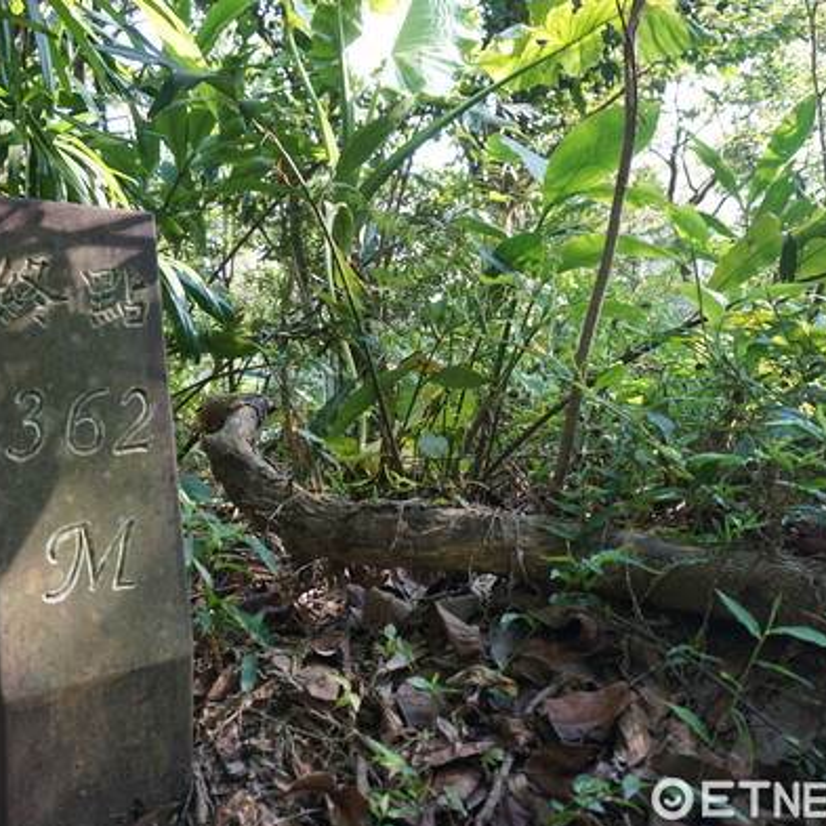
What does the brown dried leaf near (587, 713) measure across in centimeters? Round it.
Probably around 6 cm.
